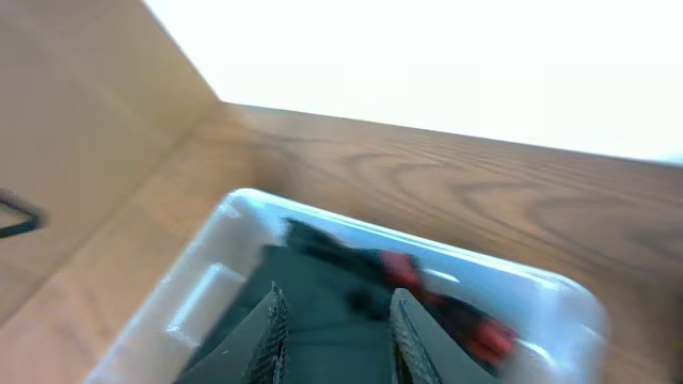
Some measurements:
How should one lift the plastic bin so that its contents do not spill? Hold opposite sides and keep it level.
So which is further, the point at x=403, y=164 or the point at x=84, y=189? The point at x=84, y=189
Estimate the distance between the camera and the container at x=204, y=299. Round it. 41 cm
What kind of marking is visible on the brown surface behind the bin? The brown surface bears a dark, wavy wood-grain pattern.
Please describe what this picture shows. The picture shows a blurry view of a translucent plastic bin holding dark and red items on a wood-grained surface, with the gripper's two dark fingers at the bottom edge.
